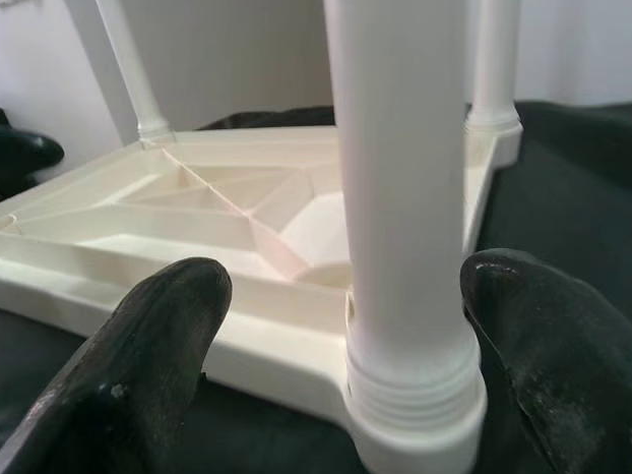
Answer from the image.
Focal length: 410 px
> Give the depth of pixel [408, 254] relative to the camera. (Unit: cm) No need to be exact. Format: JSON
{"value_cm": 12}
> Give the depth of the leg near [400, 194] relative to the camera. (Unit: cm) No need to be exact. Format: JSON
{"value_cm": 11}
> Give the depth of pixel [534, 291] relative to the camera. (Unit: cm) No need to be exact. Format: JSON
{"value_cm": 7}
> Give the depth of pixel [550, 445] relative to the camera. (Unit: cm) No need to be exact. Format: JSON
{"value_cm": 7}
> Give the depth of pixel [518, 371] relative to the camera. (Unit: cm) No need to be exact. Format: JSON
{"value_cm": 7}
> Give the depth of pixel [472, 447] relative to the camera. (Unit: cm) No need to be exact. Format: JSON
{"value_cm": 15}
